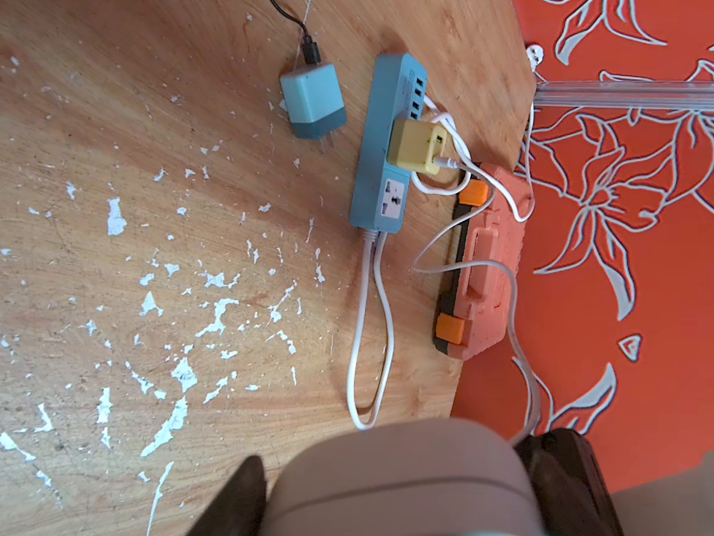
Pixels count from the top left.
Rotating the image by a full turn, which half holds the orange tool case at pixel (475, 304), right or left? Right.
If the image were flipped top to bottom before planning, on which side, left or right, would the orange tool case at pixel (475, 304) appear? Right.
